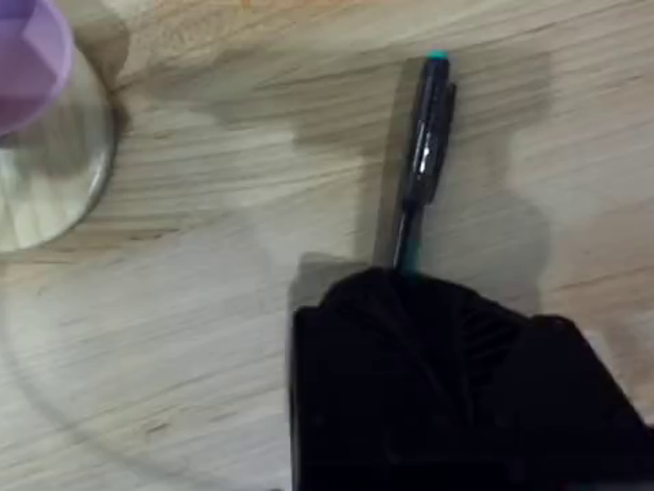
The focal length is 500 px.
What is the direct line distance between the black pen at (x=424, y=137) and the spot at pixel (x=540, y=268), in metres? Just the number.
0.074

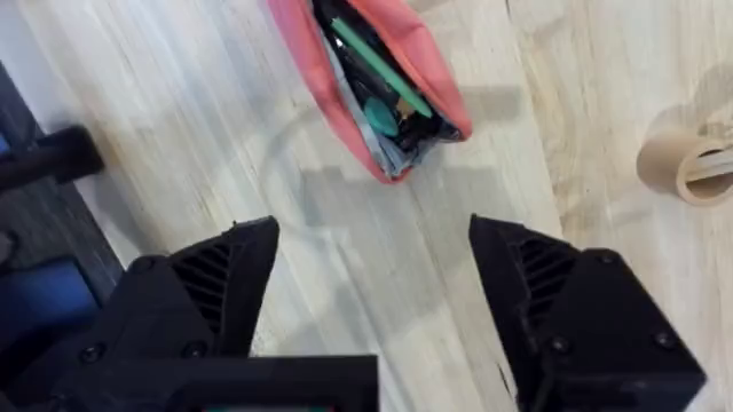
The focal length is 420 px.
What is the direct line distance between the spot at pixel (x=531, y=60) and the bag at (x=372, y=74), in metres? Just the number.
0.149

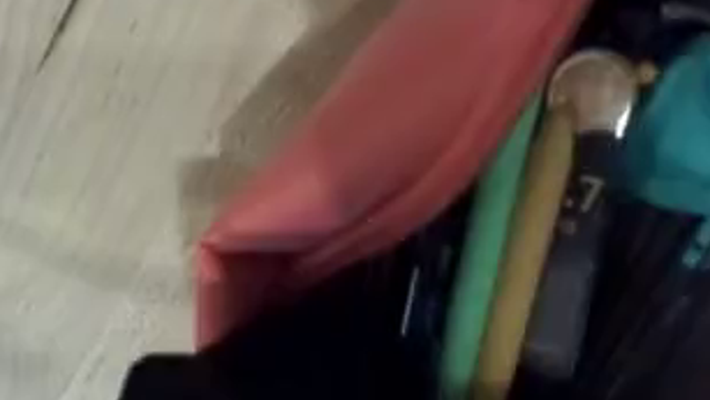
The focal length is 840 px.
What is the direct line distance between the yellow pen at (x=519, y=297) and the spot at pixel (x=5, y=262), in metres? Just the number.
0.139

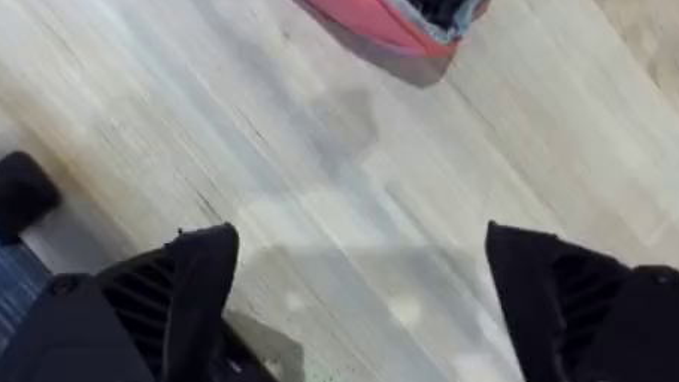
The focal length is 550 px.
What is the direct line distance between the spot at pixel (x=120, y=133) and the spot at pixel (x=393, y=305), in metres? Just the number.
0.237

